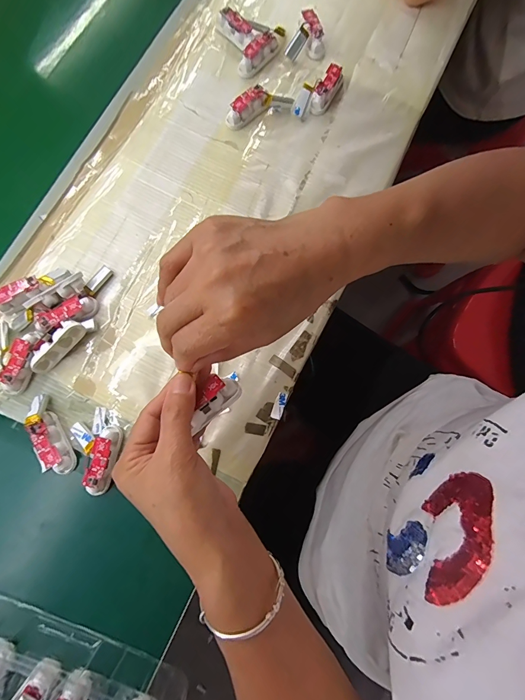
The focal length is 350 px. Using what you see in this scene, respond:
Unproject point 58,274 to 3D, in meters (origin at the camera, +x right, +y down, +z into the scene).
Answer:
(-0.210, -0.078, 0.357)

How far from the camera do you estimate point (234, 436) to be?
0.337 meters

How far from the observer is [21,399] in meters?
0.343

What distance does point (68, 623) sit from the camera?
0.995 feet

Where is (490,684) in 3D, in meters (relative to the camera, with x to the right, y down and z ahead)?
(0.118, 0.173, 0.179)

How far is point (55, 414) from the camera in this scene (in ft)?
1.124

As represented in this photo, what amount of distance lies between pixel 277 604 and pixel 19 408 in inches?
11.63

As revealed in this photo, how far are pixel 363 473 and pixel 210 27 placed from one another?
22.54 inches

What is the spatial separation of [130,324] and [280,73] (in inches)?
14.15

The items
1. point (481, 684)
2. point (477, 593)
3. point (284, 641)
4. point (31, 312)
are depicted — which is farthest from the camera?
point (31, 312)

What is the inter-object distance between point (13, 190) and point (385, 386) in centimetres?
73.5

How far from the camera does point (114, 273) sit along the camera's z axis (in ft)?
1.212

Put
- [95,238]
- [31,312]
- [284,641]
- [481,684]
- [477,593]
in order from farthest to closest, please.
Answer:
[95,238], [31,312], [284,641], [477,593], [481,684]

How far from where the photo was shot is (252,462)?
0.334 m

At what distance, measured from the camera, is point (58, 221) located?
0.381m

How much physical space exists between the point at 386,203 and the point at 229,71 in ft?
1.097

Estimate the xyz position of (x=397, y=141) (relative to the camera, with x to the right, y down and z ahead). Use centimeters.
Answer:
(15.6, -24.1, 39.8)

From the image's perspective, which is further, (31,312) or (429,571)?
(31,312)

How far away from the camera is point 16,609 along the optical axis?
303mm

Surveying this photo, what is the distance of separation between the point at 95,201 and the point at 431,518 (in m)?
0.448

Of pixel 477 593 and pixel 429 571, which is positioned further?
pixel 429 571

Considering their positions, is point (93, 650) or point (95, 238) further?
point (95, 238)

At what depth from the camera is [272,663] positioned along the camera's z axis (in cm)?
23.0
